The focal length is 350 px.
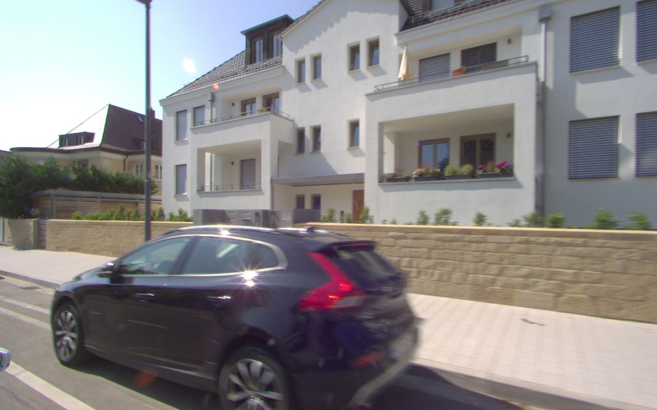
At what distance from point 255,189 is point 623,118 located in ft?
47.3

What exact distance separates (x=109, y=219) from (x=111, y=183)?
9766 millimetres

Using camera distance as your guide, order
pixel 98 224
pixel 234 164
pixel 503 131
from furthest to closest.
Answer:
pixel 234 164
pixel 98 224
pixel 503 131

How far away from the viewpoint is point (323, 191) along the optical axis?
15.0 m

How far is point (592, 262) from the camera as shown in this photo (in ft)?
17.7

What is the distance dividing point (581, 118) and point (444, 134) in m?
4.02

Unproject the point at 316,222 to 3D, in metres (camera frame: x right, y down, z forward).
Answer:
(-0.28, 0.42, 8.46)

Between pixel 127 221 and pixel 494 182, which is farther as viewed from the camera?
pixel 127 221

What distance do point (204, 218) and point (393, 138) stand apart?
7383 millimetres

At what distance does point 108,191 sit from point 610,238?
2389 centimetres

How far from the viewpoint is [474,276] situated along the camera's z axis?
20.5 ft

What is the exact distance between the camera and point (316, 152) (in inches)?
597

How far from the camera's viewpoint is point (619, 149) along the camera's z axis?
1003cm

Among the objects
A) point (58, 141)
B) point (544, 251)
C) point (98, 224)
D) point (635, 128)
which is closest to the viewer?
point (544, 251)

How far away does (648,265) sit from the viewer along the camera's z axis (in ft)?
16.6

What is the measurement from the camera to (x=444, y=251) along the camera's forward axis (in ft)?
21.4

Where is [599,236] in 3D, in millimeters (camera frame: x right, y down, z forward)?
(4071, 460, 5359)

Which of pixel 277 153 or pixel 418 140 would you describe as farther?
pixel 277 153

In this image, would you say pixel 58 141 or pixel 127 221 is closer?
pixel 127 221

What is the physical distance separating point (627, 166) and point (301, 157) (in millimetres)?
11092

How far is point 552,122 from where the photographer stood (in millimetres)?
10790

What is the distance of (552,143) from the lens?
10781mm

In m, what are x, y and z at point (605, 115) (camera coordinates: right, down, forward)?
(7.80, -2.42, 10.14)
